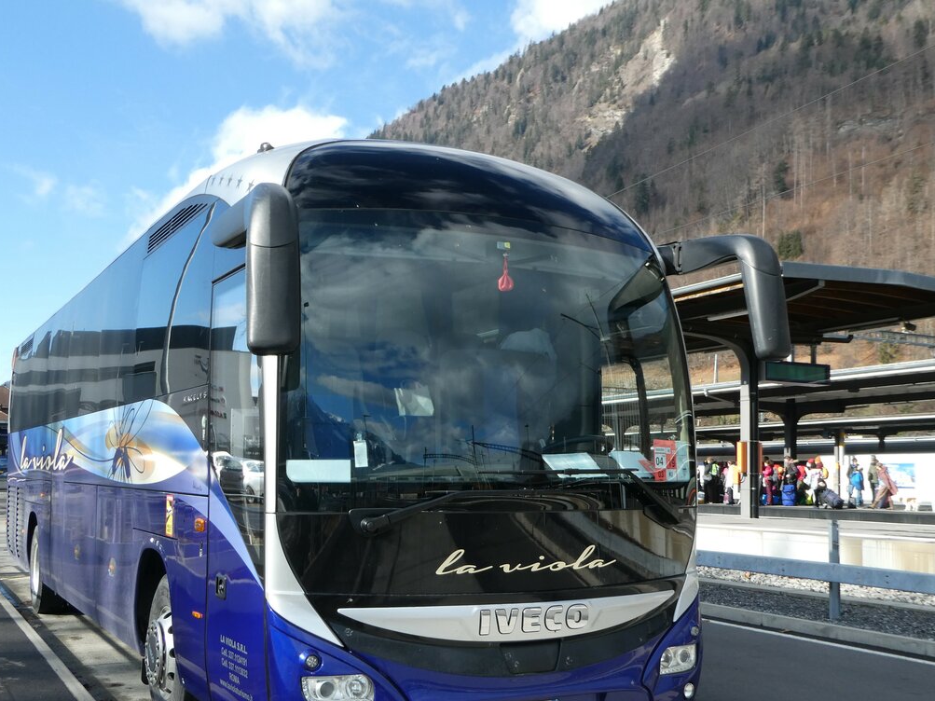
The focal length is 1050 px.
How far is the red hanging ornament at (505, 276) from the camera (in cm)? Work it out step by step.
Endpoints: (503, 253), (509, 291)
Actual size ≈ 19.3 cm
Size in pixels = sqrt((509 - 503)^2 + (291 - 253)^2) = 38 px
Depth = focal length * actual size / size in pixels = 1050 * 19.3 / 38 = 533.3 cm
